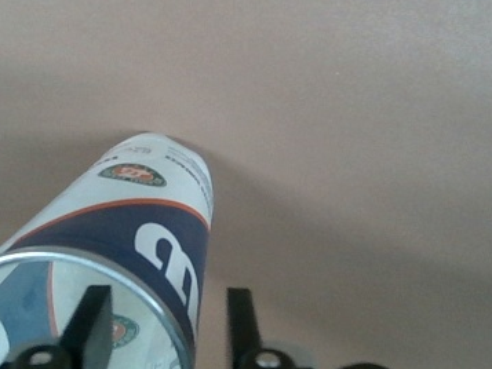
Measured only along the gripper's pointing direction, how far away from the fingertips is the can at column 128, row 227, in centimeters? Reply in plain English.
The can at column 128, row 227 lies ahead of the gripper tips, along the gripper axis, by 0.7 centimeters.
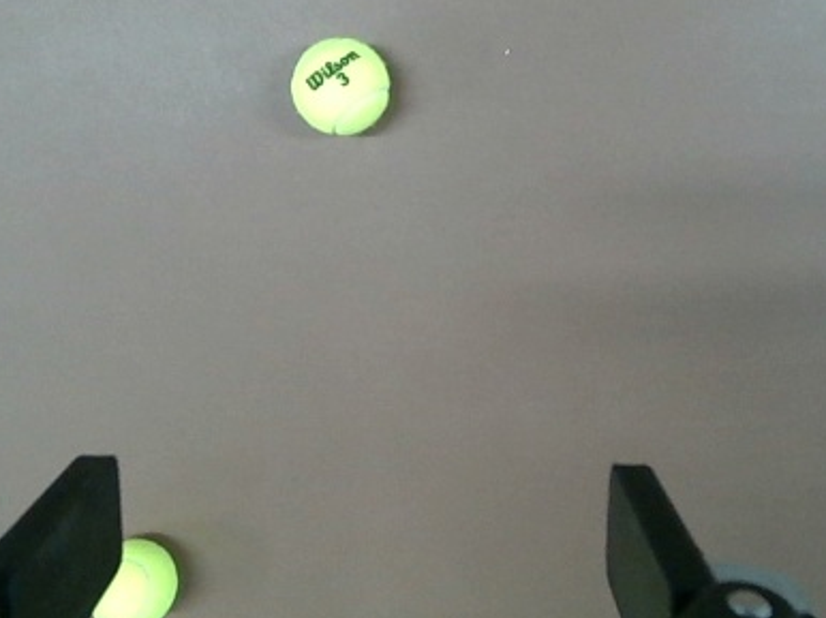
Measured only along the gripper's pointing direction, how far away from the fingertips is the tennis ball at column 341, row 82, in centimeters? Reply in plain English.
The tennis ball at column 341, row 82 lies ahead of the gripper tips, along the gripper axis, by 40.7 centimeters.
